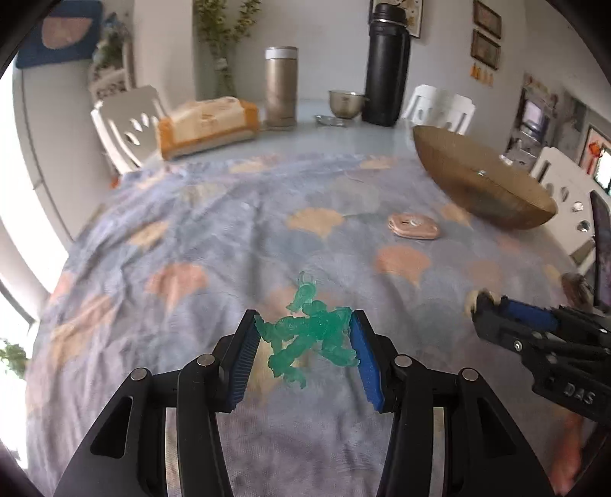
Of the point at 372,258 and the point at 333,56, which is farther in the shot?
the point at 333,56

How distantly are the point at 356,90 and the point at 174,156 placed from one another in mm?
895

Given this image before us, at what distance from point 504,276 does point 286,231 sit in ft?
0.775

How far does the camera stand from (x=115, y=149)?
378mm

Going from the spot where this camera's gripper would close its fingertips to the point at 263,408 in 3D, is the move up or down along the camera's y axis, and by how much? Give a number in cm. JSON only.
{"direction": "down", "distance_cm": 4.9}

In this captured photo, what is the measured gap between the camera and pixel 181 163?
329mm

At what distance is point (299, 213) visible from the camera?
23.4 centimetres

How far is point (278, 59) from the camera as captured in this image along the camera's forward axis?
34.9 centimetres

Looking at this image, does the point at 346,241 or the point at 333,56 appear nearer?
the point at 346,241

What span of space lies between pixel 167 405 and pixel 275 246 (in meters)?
0.153

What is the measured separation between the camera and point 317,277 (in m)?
0.178

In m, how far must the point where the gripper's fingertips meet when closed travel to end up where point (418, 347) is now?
0.084

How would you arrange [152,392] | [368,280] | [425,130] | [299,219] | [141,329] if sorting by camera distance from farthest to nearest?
[425,130]
[299,219]
[368,280]
[141,329]
[152,392]

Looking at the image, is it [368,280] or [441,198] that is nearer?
[368,280]

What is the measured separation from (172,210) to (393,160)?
0.348 m

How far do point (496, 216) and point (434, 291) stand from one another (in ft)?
0.497

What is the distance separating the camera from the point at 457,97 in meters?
0.558

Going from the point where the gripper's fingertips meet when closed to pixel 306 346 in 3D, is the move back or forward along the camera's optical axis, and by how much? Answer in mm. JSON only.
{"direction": "back", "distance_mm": 29}

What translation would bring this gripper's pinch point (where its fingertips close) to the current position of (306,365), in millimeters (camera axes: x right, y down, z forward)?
(2, 31, -2)

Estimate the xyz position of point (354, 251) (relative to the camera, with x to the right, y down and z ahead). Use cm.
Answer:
(4.4, -0.4, 20.0)

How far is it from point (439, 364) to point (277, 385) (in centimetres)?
10.6

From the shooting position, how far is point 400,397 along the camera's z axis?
5.8 centimetres

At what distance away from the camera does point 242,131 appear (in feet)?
1.255

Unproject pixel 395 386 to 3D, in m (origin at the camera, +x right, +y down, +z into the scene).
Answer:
(0.030, 0.042, 0.063)

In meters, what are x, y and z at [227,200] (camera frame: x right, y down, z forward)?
(-0.082, -0.060, 0.245)

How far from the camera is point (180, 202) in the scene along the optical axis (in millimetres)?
242

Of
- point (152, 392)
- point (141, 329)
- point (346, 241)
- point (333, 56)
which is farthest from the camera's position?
point (333, 56)
